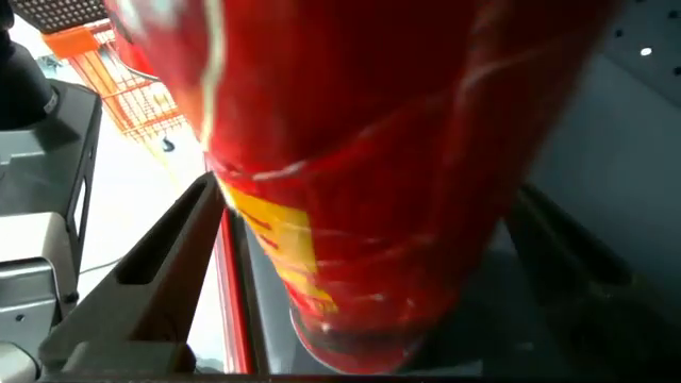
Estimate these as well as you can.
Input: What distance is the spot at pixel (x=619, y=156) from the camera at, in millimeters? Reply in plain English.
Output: From the viewpoint of this photo, the spot at pixel (x=619, y=156) is 224 mm away.
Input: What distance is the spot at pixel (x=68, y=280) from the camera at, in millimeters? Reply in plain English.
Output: From the viewpoint of this photo, the spot at pixel (x=68, y=280) is 321 mm away.
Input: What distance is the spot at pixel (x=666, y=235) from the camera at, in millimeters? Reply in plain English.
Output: From the viewpoint of this photo, the spot at pixel (x=666, y=235) is 192 mm away.
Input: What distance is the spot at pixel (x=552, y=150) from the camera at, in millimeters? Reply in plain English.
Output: From the viewpoint of this photo, the spot at pixel (x=552, y=150) is 233 mm away.
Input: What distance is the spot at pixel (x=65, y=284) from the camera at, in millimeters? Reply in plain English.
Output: From the viewpoint of this photo, the spot at pixel (x=65, y=284) is 314 mm away.
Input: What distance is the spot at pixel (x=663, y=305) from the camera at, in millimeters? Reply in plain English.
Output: From the viewpoint of this photo, the spot at pixel (x=663, y=305) is 71 mm away.
